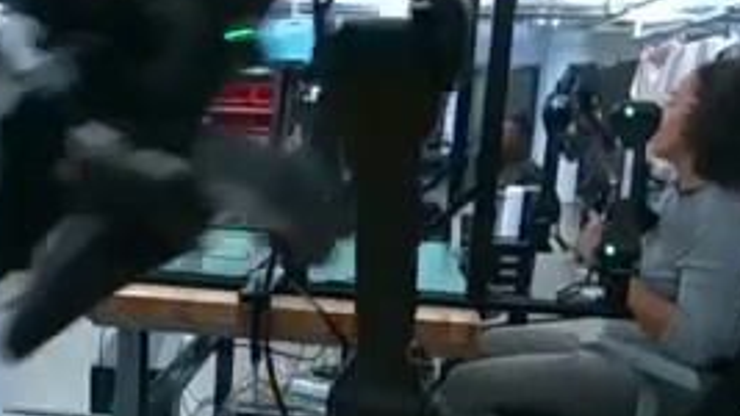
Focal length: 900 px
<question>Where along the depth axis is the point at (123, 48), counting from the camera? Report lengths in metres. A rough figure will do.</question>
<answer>0.3 m.</answer>
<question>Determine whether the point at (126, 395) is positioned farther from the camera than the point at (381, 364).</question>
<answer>Yes.</answer>
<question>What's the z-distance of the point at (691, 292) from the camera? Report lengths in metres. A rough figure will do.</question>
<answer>1.8 m.</answer>
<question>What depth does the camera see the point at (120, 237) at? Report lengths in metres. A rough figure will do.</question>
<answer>0.3 m.</answer>
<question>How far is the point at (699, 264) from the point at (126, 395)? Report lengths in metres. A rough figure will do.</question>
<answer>1.2 m.</answer>
